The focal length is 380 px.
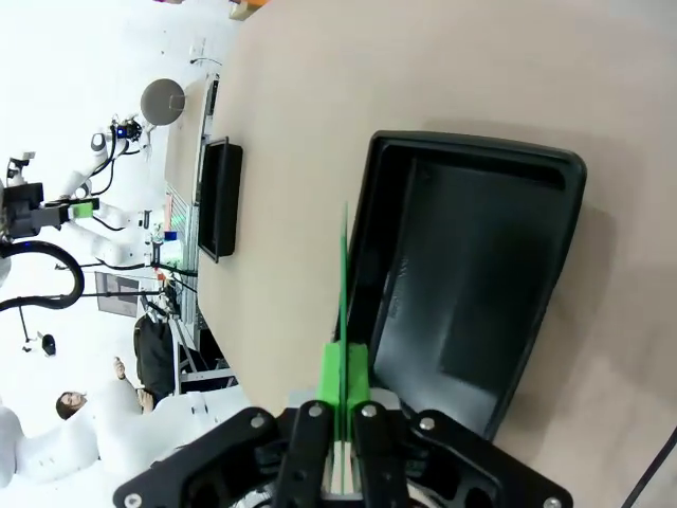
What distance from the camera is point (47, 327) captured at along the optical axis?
2281mm

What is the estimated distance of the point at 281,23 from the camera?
43.0 centimetres

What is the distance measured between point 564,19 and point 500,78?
2.06 inches

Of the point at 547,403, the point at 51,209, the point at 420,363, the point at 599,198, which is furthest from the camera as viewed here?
the point at 51,209

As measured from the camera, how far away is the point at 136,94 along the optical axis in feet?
8.459

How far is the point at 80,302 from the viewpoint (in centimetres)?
244.3

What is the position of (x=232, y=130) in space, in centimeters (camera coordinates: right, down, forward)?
(-17.7, -22.2, 58.9)

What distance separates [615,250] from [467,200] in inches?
3.57

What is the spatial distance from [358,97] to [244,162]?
0.281m

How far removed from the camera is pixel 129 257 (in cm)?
159.5

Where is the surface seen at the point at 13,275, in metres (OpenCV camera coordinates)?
(-2.536, 0.094, 2.168)

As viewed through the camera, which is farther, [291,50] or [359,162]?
[291,50]

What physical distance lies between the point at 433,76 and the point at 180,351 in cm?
213.0

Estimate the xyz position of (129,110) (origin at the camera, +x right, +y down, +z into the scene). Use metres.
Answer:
(-1.701, -1.249, 2.587)

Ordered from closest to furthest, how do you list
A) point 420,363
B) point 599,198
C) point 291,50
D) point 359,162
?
point 599,198
point 420,363
point 359,162
point 291,50

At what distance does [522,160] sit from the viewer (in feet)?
0.482

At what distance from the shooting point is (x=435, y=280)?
0.227 meters

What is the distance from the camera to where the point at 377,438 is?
0.092 meters

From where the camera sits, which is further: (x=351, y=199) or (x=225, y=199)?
(x=225, y=199)

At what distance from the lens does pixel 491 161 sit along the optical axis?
0.563 ft

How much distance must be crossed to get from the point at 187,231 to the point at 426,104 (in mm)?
1602

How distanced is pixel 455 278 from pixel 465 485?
0.143 m

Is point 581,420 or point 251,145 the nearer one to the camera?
point 581,420
